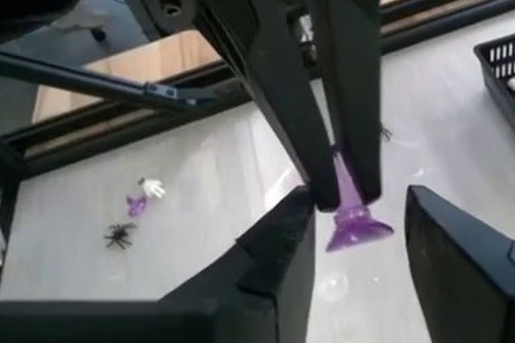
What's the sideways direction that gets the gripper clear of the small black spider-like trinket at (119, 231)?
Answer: right
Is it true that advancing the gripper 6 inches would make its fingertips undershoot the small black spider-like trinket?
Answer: Yes
